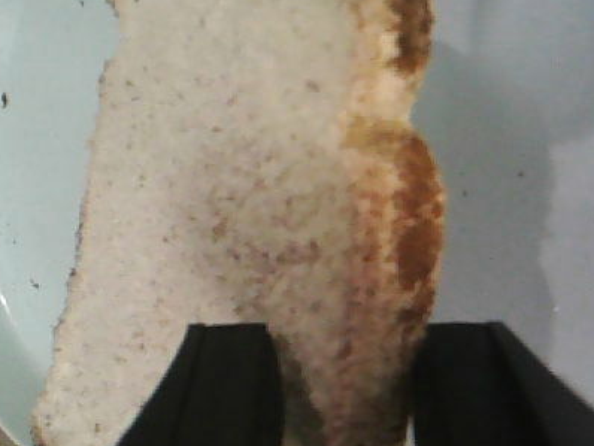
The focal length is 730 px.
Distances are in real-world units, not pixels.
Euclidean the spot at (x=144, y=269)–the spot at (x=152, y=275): 0.003m
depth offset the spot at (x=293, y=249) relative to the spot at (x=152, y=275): -0.034m
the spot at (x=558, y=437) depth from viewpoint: 0.088m
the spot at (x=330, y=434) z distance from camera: 0.121m
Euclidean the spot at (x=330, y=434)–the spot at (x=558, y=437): 0.043m
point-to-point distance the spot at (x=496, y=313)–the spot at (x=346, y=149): 0.052m
